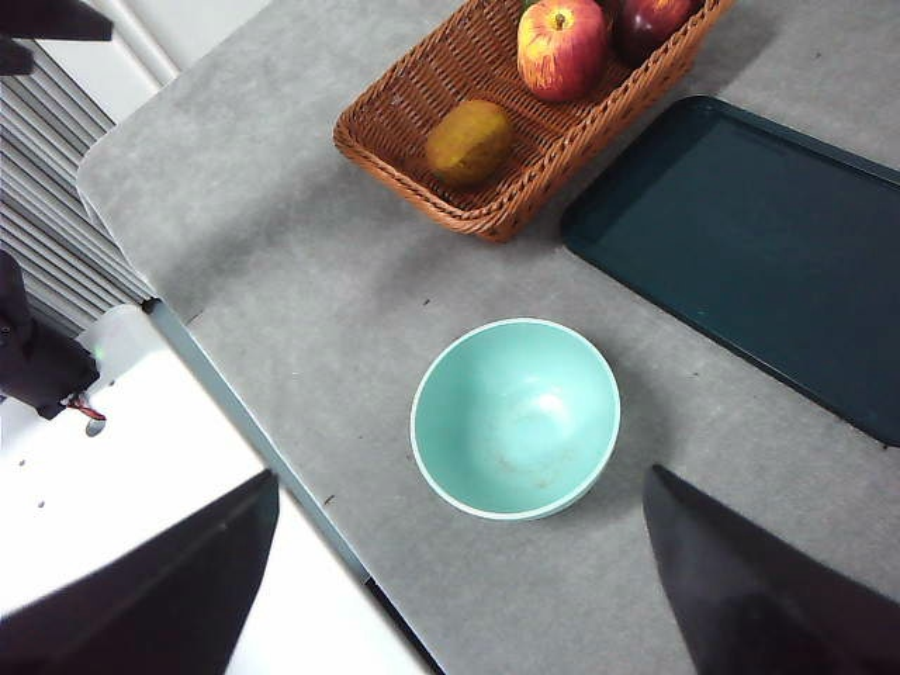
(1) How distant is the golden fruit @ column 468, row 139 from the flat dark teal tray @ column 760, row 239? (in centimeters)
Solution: 21.3 centimeters
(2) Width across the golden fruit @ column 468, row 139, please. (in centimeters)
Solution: 7.0 centimeters
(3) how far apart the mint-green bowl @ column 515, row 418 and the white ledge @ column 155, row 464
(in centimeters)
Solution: 27.6 centimeters
